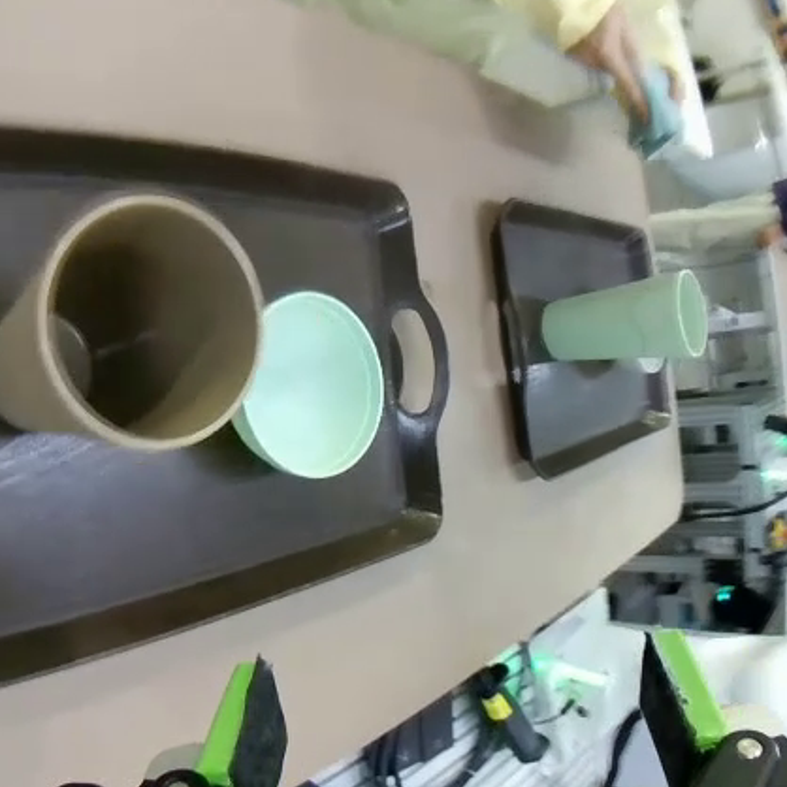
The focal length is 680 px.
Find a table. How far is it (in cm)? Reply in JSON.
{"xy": [119, 46], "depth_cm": 35.8}
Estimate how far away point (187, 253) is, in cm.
24.7
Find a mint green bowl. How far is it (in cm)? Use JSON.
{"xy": [315, 388], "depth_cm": 41.7}
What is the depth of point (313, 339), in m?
0.417
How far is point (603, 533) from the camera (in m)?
0.821
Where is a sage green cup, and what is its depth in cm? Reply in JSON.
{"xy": [626, 317], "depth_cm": 65.2}
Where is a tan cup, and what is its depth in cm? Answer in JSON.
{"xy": [138, 317], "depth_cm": 30.0}
